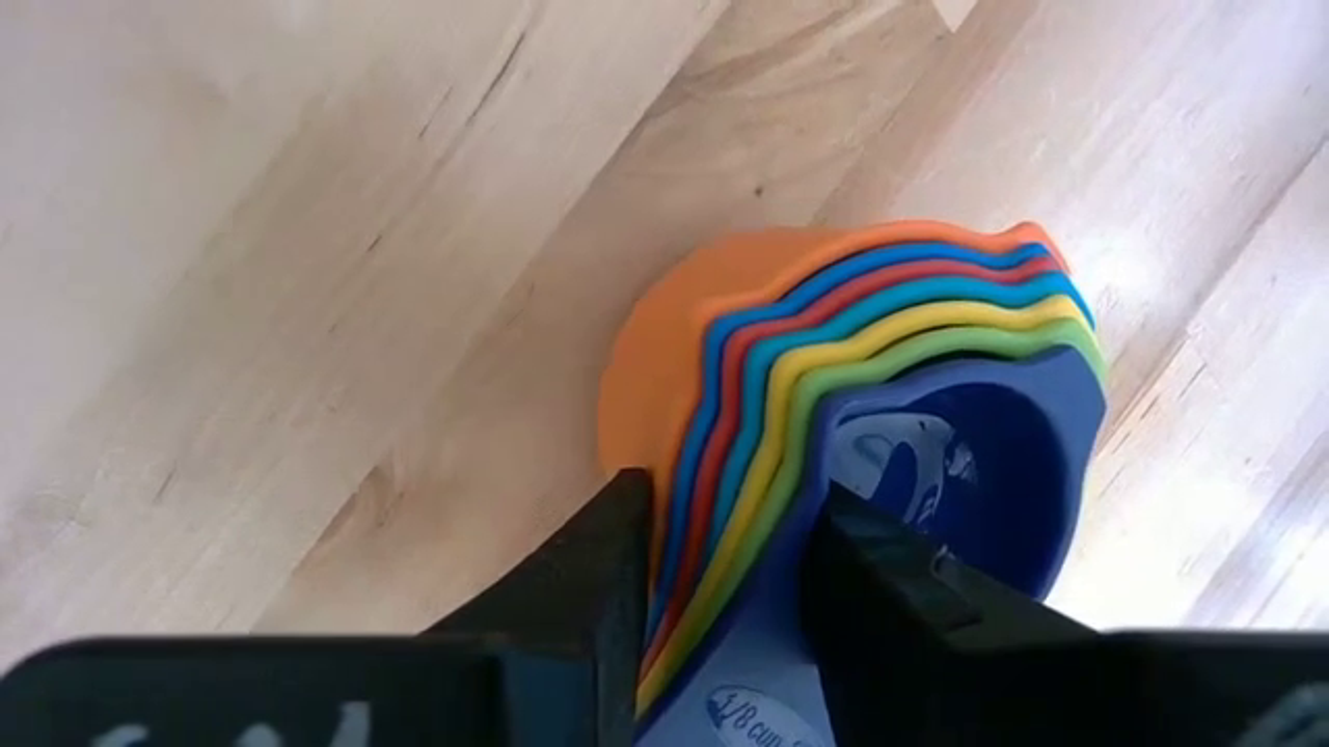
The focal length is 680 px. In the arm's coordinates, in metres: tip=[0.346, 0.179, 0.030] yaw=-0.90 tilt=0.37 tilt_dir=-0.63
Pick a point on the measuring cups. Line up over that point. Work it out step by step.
Measuring cups: pixel (873, 395)
Going straight down, the gripper lands at: (633, 410)
Gap right in the image ~ 0.008 m
Gap up in the image ~ 0.022 m
Image right, in the arm's axes = (cos(yaw), sin(yaw)) = (cos(-0.90), sin(-0.90)) = (0.622, -0.783)
Image up, in the arm's axes = (-sin(yaw), cos(yaw)) = (0.783, 0.622)
Move = gap right * image right + gap up * image up = 0.008 * (0.622, -0.783) + 0.022 * (0.783, 0.622) = (0.022, 0.007) m
Target = tip + move = (0.346, 0.179) + (0.022, 0.007) = (0.368, 0.186) m
Distance to move = sqrt(0.022**2 + 0.007**2) = 0.023 m
Lined up before the move (within 0.02 m)? 0.023 >= 0.02, so no
